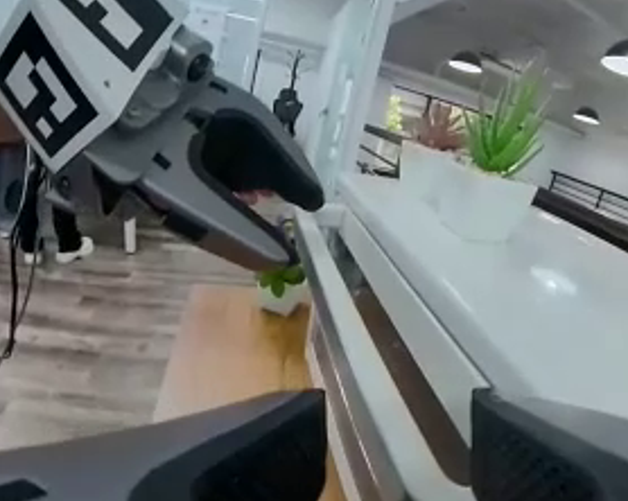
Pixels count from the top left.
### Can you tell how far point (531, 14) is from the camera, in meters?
3.421 m

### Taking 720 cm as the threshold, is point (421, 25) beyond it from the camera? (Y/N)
N

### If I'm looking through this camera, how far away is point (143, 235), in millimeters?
2365 mm

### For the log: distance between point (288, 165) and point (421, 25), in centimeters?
559.2 cm

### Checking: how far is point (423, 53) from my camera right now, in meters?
4.497 m

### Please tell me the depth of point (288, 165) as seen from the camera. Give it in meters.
0.230 m

